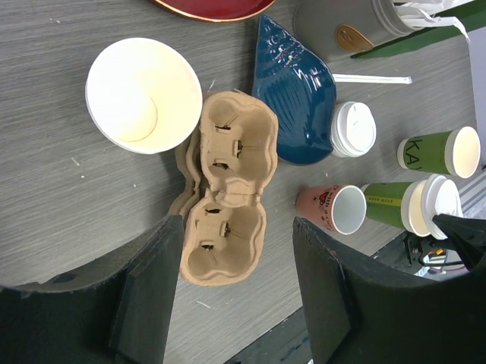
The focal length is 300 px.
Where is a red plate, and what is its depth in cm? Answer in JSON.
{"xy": [209, 10], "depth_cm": 37.6}
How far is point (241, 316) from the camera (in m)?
0.437
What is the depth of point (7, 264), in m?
0.298
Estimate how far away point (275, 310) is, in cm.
46.7
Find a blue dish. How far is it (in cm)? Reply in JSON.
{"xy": [294, 83], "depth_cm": 43.1}
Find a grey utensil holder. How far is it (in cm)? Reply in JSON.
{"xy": [338, 29], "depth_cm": 38.7}
